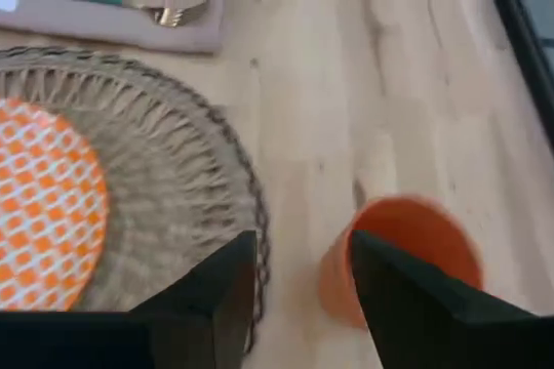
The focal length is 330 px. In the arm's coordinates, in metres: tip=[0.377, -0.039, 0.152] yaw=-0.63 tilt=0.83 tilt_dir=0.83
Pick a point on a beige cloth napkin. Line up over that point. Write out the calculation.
Beige cloth napkin: at (70, 18)
Going straight down, the gripper lands at: (259, 303)
Error right in the picture ~ -0.198 m
Error up in the picture ~ 0.263 m
Picture right, in the arm's axes = (cos(yaw), sin(yaw)) = (cos(-0.63), sin(-0.63)) = (0.808, -0.589)
Picture up, in the arm's axes = (-sin(yaw), cos(yaw)) = (0.589, 0.808)
Move = error right * picture right + error up * picture up = -0.198 * (0.808, -0.589) + 0.263 * (0.589, 0.808) = (-0.005, 0.329) m
Target = tip + move = (0.377, -0.039) + (-0.005, 0.329) = (0.372, 0.290) m
Length of the move = sqrt((-0.005)**2 + 0.329**2) = 0.329 m
Lined up before moving (within 0.02 m)? 0.329 >= 0.02, so no
